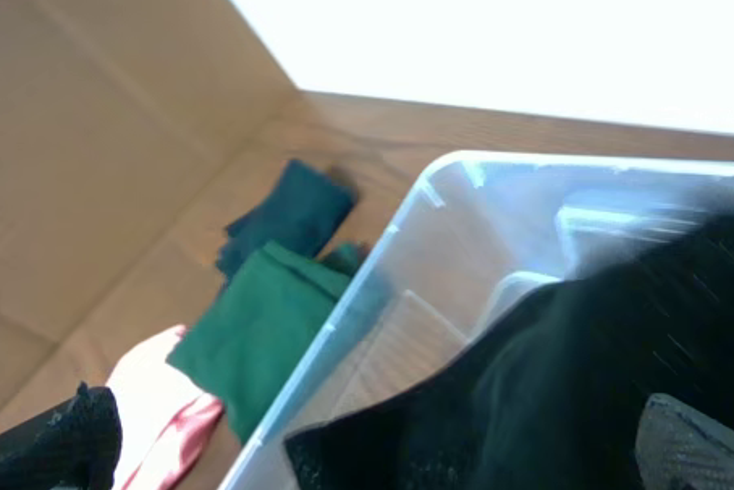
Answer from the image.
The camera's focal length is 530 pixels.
> Which half of the picture (right or left) would you mask so that the green garment at (238,354) stays visible?
right
> Suppose the picture is rotated 270 degrees counterclockwise. Is the green garment at (238,354) then in the bottom or top half?
top
